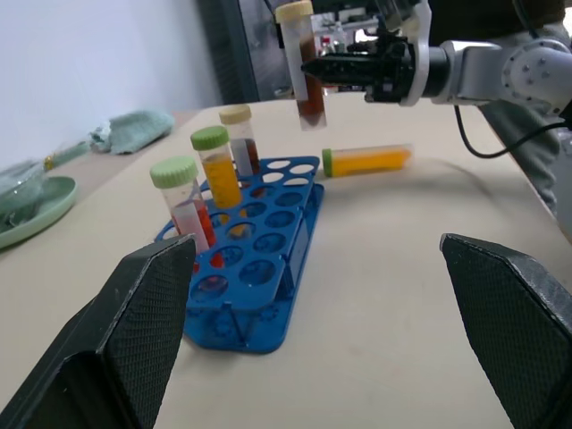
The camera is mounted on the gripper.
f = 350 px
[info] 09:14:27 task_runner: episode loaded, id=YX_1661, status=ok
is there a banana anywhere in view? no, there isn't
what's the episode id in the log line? YX_1661
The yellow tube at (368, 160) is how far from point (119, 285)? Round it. Somewhere around 42 cm.
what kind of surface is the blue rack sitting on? it's on a smooth, light cream-coloured tabletop.
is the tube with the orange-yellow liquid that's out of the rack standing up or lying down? lying down
